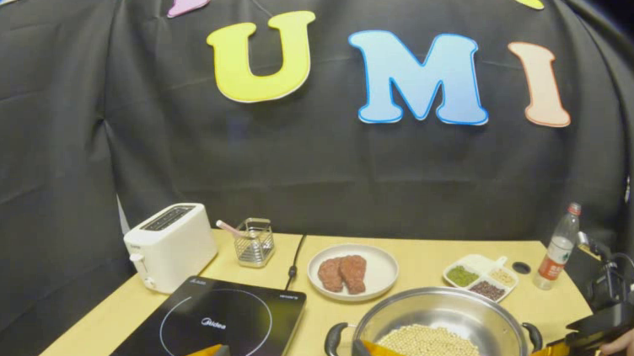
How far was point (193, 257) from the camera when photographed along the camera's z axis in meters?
0.612

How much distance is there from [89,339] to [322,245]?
70.8 cm

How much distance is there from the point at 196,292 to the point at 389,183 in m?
0.614

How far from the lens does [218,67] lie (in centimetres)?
76.2

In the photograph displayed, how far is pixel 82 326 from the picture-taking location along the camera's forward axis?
360 mm

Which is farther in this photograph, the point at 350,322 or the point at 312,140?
the point at 312,140

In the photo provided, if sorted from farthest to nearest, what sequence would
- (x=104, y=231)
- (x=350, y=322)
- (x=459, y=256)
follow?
(x=104, y=231)
(x=459, y=256)
(x=350, y=322)

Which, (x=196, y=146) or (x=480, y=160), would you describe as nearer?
(x=480, y=160)

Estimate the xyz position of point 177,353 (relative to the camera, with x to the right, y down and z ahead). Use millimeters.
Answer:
(-224, 315, 303)

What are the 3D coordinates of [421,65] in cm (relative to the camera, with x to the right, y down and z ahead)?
(29.9, -37.4, 66.8)

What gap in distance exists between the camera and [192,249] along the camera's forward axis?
2.003 ft

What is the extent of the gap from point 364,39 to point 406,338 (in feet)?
2.724

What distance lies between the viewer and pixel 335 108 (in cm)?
74.9

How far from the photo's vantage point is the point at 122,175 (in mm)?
890

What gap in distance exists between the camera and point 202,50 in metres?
0.762

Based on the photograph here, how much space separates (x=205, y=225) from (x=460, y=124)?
78.9 cm

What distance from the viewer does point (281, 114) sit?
780mm

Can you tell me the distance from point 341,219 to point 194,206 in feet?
1.468

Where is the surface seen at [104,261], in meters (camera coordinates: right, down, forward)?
(-0.820, 0.332, 0.753)

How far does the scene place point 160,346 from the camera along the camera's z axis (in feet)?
1.027

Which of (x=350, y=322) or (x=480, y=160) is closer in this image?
(x=350, y=322)

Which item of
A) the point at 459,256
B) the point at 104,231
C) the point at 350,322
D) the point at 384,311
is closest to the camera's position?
the point at 384,311

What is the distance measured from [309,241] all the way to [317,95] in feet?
1.628
